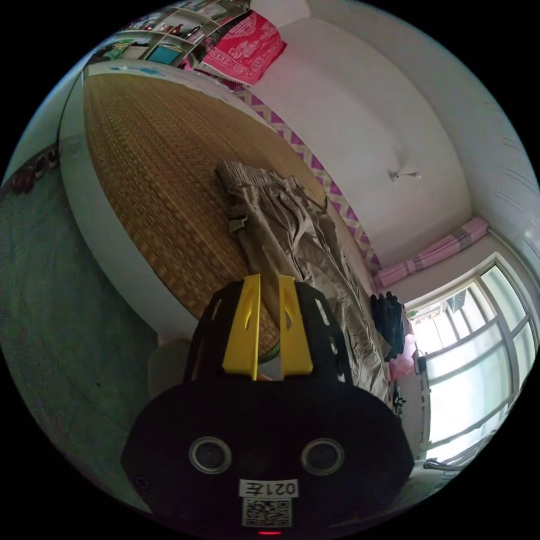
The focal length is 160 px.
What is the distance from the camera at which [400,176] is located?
4.958 ft

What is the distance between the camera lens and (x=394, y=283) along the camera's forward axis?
81.40 inches

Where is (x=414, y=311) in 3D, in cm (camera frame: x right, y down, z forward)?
(195.5, 51.5, 164.1)

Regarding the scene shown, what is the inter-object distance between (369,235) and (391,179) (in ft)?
3.065

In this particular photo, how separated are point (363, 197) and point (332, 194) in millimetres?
460

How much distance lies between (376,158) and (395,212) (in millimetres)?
840

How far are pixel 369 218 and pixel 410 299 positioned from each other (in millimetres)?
1337

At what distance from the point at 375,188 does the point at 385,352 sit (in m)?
2.072

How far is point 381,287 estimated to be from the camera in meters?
2.225

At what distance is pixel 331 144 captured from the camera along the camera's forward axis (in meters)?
1.566

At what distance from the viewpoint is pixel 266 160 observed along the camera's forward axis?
62.7 centimetres

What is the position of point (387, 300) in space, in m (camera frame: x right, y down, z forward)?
(0.902, 0.200, 1.050)

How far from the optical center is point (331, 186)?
1926mm

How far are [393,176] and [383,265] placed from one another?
150.6 centimetres

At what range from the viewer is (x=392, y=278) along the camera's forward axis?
2075 mm

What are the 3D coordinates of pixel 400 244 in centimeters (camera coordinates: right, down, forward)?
(209.9, -49.0, 208.6)

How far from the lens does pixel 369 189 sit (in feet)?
5.905

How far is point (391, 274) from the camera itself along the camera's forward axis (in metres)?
2.078
